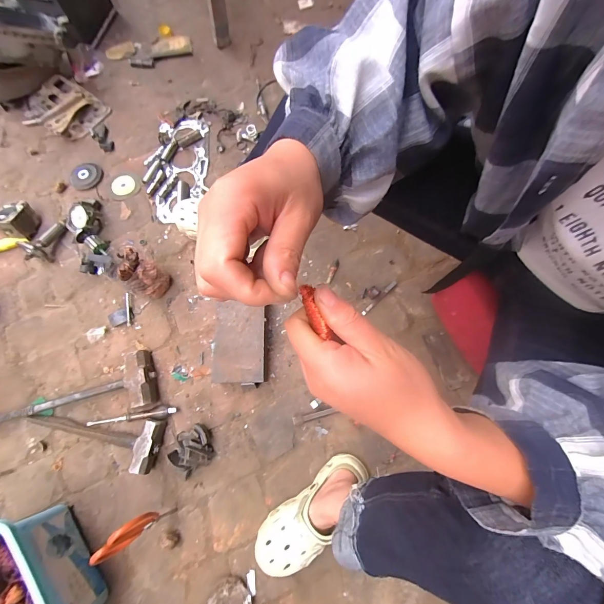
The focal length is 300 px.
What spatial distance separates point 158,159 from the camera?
84.1 cm

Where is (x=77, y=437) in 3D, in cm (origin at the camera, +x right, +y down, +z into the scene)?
(-51.8, 31.1, 68.9)

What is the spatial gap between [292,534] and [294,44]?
749mm

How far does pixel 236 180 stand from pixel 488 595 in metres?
0.344

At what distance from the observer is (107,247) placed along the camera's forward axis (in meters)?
0.774

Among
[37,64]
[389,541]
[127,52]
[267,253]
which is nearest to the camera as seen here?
[267,253]

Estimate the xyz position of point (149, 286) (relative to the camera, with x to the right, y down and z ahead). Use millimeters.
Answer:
(-363, -36, 713)

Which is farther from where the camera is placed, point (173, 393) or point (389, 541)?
point (173, 393)

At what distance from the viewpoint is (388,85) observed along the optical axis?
0.232 metres

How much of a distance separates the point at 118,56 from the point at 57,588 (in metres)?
1.321

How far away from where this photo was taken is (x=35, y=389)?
719 mm

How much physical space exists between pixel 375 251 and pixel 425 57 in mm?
570

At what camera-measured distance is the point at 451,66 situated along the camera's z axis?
239mm

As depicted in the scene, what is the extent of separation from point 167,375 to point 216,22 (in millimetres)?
1071

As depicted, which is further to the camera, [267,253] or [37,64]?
[37,64]

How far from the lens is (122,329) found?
29.47 inches

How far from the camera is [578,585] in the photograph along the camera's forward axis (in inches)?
8.10

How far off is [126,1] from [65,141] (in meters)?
0.521

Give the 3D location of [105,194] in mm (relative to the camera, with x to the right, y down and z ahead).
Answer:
(-541, -297, 824)

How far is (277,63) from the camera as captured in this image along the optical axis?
264mm

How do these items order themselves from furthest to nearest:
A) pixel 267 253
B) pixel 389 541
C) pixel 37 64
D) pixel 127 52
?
pixel 127 52
pixel 37 64
pixel 389 541
pixel 267 253

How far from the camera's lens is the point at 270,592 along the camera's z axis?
0.606 m

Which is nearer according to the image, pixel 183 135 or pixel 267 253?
pixel 267 253
